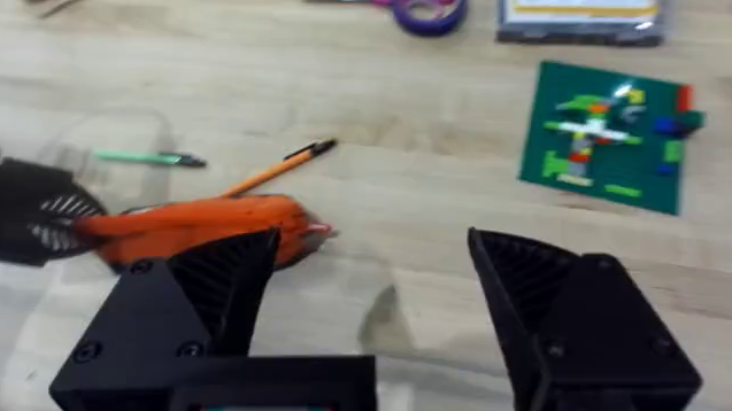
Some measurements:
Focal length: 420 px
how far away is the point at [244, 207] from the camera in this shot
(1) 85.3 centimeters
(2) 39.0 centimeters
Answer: 2
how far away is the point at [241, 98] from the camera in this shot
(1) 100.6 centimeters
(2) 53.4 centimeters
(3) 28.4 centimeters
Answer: 2
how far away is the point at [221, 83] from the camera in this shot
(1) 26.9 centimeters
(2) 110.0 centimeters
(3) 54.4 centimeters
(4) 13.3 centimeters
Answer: 3
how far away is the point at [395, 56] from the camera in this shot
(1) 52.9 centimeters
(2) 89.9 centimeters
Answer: 1
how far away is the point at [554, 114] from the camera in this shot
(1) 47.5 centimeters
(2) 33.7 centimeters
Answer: 1
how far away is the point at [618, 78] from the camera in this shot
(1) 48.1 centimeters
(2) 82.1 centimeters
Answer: 1
